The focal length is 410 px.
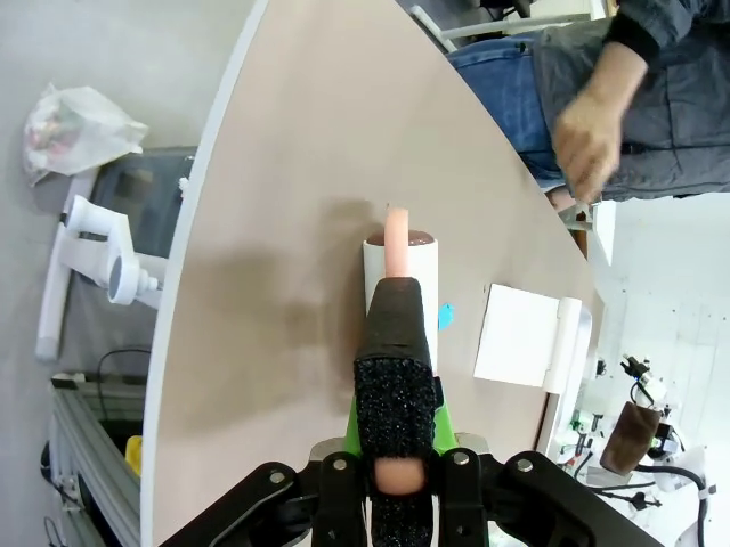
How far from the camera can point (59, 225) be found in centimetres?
75.0

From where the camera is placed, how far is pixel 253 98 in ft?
0.595

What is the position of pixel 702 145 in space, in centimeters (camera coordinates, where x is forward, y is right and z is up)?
(46.4, 52.3, 20.9)

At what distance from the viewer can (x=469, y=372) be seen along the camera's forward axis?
16.37 inches

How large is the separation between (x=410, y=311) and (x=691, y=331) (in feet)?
12.771

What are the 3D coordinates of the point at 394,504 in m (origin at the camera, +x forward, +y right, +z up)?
(0.106, 0.008, -0.064)

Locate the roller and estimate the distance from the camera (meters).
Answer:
(402, 255), 0.196 meters

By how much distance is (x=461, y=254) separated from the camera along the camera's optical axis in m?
0.366

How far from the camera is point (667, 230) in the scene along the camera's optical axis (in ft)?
9.854

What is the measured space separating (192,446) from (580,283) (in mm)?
940

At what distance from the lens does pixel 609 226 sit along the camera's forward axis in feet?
4.520

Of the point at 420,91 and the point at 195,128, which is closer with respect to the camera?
the point at 420,91

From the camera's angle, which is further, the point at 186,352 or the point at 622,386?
the point at 622,386

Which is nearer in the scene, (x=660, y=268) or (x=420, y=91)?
(x=420, y=91)

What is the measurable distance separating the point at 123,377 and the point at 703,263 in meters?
4.037

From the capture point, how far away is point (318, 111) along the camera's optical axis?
0.706ft

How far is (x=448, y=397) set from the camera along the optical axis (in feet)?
1.263

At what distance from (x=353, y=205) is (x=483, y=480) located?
0.181m
